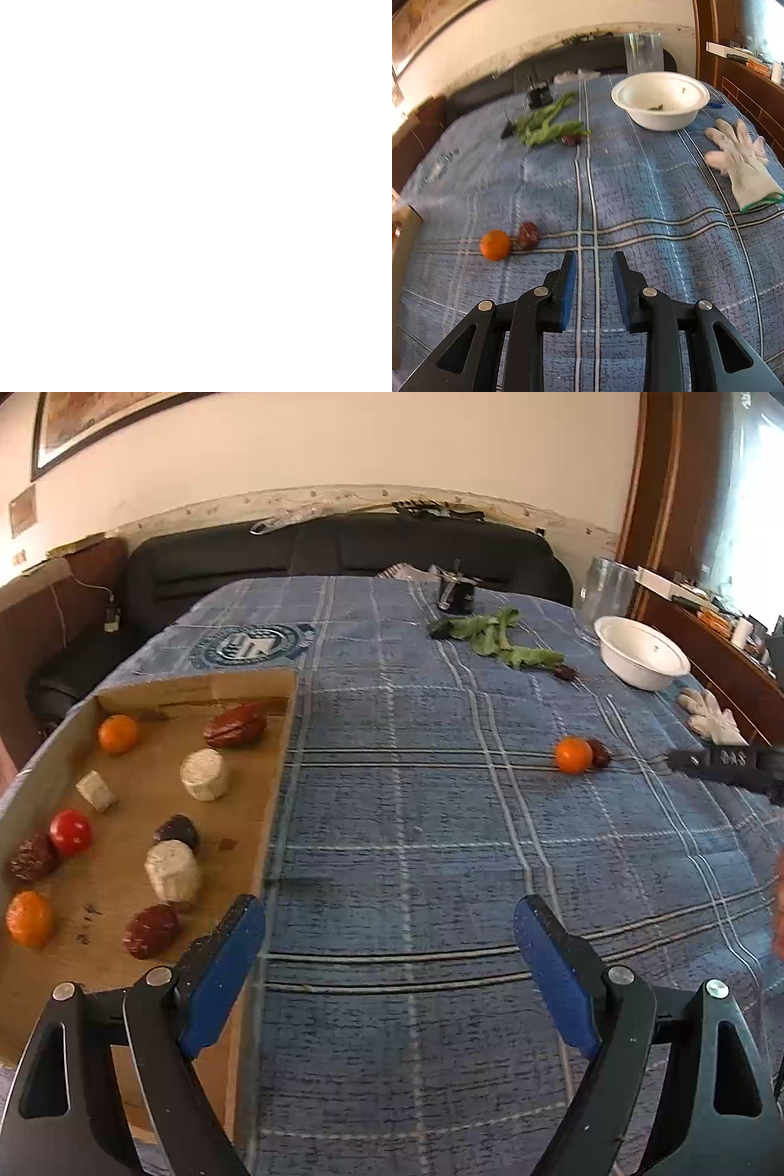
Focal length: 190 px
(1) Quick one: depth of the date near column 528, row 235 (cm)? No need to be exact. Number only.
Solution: 17
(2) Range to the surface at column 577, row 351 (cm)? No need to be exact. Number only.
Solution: 10
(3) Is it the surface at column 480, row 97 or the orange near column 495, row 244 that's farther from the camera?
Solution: surface at column 480, row 97
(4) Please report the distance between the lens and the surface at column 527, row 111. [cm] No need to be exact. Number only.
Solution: 40
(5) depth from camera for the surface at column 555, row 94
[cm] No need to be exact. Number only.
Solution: 42
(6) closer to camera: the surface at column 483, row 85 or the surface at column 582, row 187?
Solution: surface at column 582, row 187
